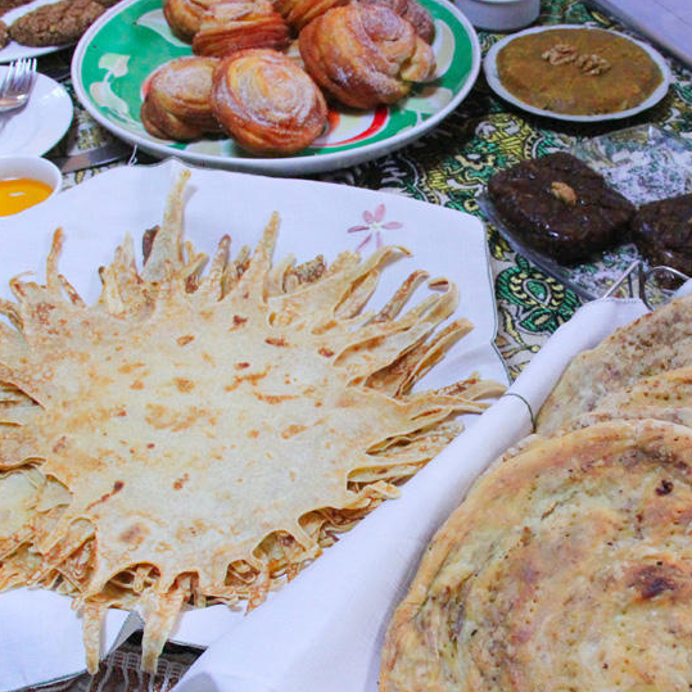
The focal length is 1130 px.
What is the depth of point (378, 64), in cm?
85.5
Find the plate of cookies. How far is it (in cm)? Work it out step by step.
Position in the image: (277, 64)
Endpoints: (71, 75), (478, 55)
Apparent size = sqrt((478 - 71)^2 + (75 - 55)^2) = 407 px
Physical size ≈ 31.5 cm
Distance from the camera = focal length * physical size / apparent size = 1130 * 31.5 / 407 = 87.5 cm
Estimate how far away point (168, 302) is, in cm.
69.7
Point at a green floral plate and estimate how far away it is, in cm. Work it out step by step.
Position in the image: (346, 136)
Endpoints: (71, 75), (471, 86)
Apparent size = sqrt((471 - 71)^2 + (86 - 75)^2) = 400 px
Physical size ≈ 31.5 cm
Distance from the camera = focal length * physical size / apparent size = 1130 * 31.5 / 400 = 89.0 cm
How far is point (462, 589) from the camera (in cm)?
52.2
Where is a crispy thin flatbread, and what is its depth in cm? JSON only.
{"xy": [166, 426], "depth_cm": 63.1}
